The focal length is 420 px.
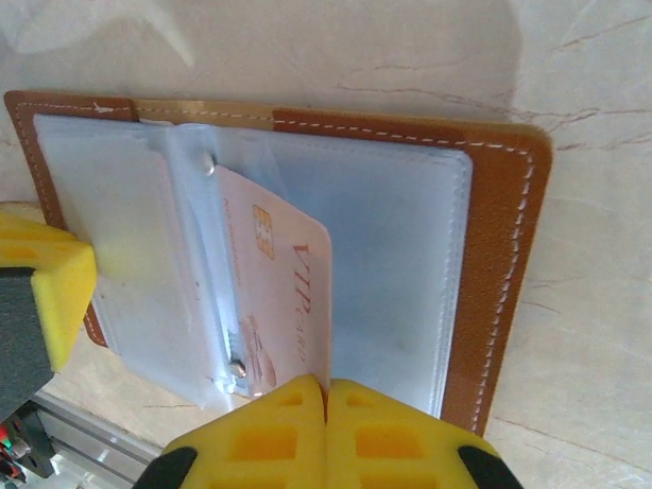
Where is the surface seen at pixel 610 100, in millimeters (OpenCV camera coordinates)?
(49, -25, 72)

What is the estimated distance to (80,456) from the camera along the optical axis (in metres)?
0.26

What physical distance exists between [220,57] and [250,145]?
0.02m

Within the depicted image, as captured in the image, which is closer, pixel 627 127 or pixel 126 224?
pixel 627 127

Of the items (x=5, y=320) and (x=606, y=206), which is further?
(x=5, y=320)

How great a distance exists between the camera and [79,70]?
0.392ft

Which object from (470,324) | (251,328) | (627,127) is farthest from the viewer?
(251,328)

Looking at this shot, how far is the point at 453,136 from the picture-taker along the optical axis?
0.08 m

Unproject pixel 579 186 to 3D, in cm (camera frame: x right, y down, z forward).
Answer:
(4.8, -1.1, 8.0)

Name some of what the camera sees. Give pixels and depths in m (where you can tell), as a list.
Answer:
- pale credit card (276,297): 0.101 m
- clear sleeve (392,276)
- card holder (507,265): 0.086 m

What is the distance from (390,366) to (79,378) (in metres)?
0.18

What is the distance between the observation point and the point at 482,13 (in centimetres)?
7.4

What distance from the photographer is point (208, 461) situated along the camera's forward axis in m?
0.06

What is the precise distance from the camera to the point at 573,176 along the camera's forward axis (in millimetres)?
79

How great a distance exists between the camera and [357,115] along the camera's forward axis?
3.47 inches

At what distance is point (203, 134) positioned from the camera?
10.4cm
